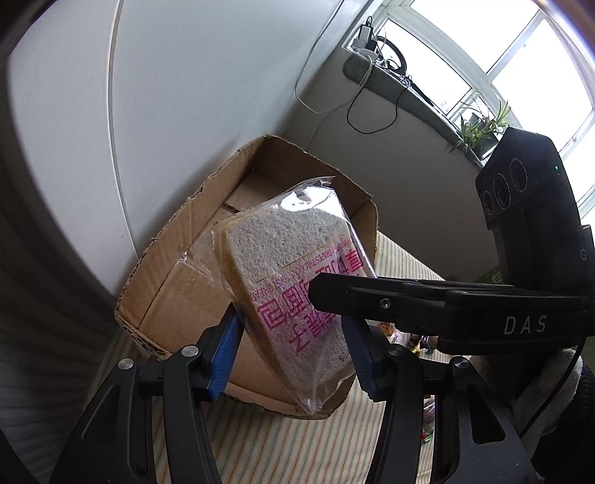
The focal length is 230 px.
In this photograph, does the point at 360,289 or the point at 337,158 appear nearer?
the point at 360,289

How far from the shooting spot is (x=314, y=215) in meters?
0.112

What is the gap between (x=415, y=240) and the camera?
79.5 centimetres

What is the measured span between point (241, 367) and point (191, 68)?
8.28 inches

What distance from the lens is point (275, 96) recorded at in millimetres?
274

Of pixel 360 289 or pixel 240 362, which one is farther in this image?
pixel 240 362

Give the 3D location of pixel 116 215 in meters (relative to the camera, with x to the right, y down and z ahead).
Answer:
(-0.089, -0.016, 0.089)

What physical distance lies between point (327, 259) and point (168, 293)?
0.458ft

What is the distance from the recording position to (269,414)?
6.17 inches

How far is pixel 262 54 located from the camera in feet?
0.482

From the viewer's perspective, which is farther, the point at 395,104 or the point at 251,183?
the point at 395,104

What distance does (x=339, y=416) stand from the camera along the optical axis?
17.9 cm

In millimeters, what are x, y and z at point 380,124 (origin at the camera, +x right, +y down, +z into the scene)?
(241, -338, 534)

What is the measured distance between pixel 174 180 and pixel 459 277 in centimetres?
115.5

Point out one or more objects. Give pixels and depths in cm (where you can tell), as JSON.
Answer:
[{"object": "white wall panel", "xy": [208, 97], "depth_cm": 12.5}, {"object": "plant", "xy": [480, 130]}]

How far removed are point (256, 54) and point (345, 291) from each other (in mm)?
189

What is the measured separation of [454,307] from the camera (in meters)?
0.056

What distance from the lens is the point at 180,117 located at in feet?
0.360
